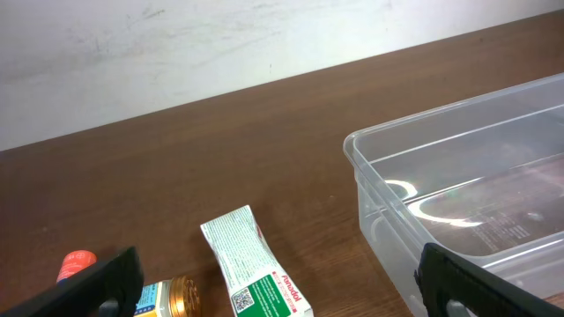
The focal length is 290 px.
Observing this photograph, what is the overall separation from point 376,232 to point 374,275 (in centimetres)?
3.6

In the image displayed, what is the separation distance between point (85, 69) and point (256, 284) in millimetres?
510

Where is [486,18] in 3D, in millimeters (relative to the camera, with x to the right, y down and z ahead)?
(466, -324, 652)

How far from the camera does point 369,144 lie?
24.2 centimetres

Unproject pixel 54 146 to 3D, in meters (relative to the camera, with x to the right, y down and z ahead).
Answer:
(-0.428, -0.024, 0.528)

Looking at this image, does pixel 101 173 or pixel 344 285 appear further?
pixel 101 173

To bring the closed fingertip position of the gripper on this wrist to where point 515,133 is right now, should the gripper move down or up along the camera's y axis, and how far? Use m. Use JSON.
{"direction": "up", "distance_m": 0.060}

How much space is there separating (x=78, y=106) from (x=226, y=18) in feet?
1.072

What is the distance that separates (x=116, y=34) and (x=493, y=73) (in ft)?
2.143

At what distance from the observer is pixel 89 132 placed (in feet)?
1.811

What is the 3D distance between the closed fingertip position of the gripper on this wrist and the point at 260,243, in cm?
15.6

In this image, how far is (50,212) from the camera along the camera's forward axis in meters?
0.374

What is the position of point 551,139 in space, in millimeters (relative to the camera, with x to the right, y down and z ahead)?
(282, -21, 299)

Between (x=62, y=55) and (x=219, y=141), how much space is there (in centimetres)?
31.9

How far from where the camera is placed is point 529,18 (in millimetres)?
675

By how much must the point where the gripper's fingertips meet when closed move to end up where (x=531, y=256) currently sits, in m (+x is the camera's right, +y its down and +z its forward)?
(0.139, 0.021, 0.062)

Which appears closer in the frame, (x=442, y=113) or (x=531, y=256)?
(x=531, y=256)

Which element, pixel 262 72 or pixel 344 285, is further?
pixel 262 72

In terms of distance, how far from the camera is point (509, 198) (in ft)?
0.910

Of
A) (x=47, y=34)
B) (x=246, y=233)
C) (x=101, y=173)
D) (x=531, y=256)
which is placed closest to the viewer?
(x=531, y=256)

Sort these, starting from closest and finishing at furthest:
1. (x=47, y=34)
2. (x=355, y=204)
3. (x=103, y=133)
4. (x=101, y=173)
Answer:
1. (x=355, y=204)
2. (x=101, y=173)
3. (x=47, y=34)
4. (x=103, y=133)

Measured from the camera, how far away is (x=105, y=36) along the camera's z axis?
485 millimetres

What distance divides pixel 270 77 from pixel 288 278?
46.8cm

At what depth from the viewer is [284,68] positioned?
0.598 meters

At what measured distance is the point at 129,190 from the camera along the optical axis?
38.5cm

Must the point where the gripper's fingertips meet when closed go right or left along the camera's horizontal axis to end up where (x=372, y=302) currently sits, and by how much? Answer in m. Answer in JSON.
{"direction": "right", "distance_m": 0.070}

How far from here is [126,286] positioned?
0.086m
